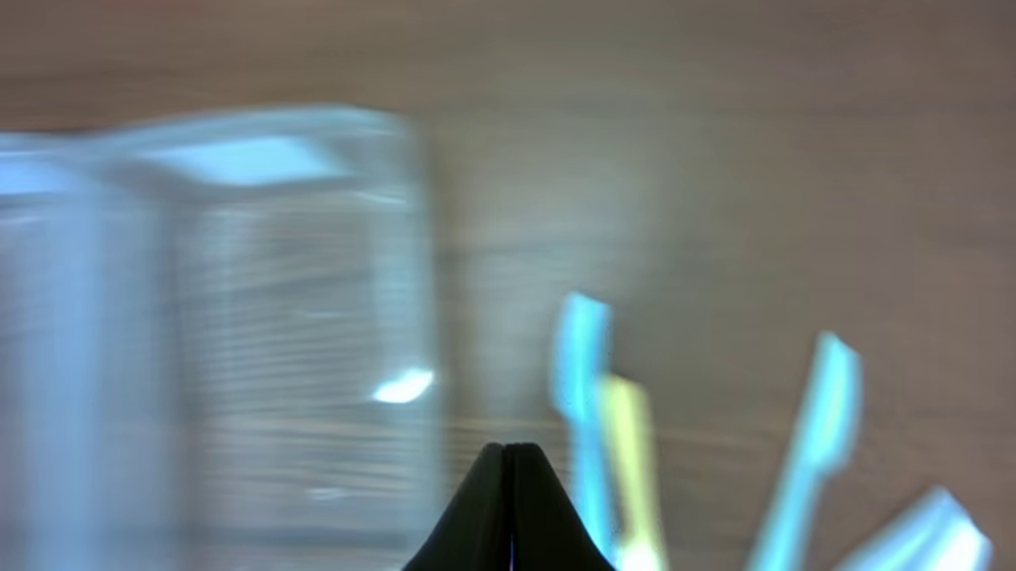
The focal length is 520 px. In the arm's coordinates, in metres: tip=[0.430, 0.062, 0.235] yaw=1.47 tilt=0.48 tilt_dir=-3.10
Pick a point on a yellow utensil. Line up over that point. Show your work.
Yellow utensil: at (626, 403)
Spot straight below the gripper: (533, 356)
Offset right in the image ≈ 0.058 m
Offset up in the image ≈ -0.030 m
Image right, in the arm's axes = (cos(yaw), sin(yaw)) = (cos(1.47), sin(1.47)) = (0.101, 0.995)
Image up, in the arm's axes = (-sin(yaw), cos(yaw)) = (-0.995, 0.101)
Move = offset right × image right + offset up × image up = 0.058 × (0.101, 0.995) + (-0.030) × (-0.995, 0.101) = (0.036, 0.055) m
Goal = tip + move = (0.430, 0.062) + (0.036, 0.055) = (0.466, 0.117) m
Length of the move = √(0.036² + 0.055²) = 0.066 m
Lined up before the move (within 0.02 m)? 0.066 ≥ 0.02, so no
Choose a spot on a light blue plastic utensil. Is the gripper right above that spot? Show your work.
Light blue plastic utensil: at (831, 410)
Spot straight below the gripper: (533, 356)
Offset right in the image ≈ 0.183 m
Offset up in the image ≈ -0.032 m
Image right, in the arm's axes = (cos(yaw), sin(yaw)) = (cos(1.47), sin(1.47)) = (0.101, 0.995)
Image up, in the arm's axes = (-sin(yaw), cos(yaw)) = (-0.995, 0.101)
Move = offset right × image right + offset up × image up = 0.183 × (0.101, 0.995) + (-0.032) × (-0.995, 0.101) = (0.050, 0.179) m
Goal = tip + move = (0.430, 0.062) + (0.050, 0.179) = (0.480, 0.241) m
Length of the move = √(0.050² + 0.179²) = 0.186 m
Lined up (within 0.02 m)? 0.186 ≥ 0.02, so no
